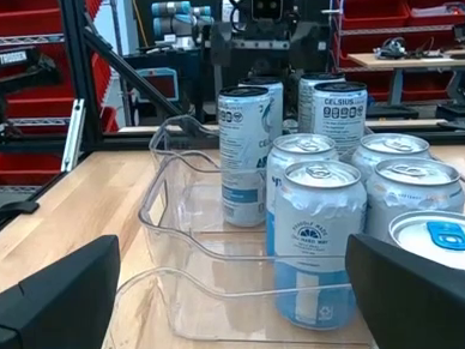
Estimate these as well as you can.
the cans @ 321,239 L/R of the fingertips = right
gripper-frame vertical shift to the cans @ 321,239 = down 7.5 cm
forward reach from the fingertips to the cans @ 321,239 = 13.9 cm
